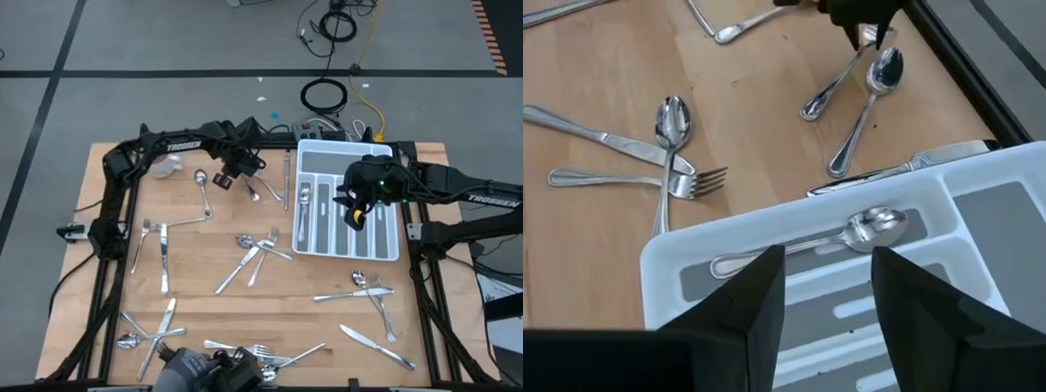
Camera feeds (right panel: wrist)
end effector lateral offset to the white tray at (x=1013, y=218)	right by 20.0 centimeters
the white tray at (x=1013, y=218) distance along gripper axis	21.9 centimeters
